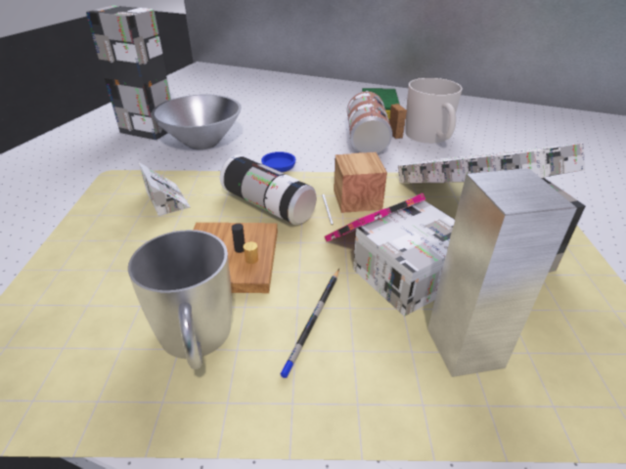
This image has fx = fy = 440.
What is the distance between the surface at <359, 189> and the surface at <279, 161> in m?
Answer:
0.179 m.
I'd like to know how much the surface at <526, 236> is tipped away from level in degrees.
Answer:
90 degrees.
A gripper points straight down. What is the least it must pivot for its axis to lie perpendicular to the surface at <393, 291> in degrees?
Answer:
90 degrees.
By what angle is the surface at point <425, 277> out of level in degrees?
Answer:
90 degrees.
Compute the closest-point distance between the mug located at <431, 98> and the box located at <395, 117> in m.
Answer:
0.007 m.
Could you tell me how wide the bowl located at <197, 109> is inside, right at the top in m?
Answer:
0.134 m.
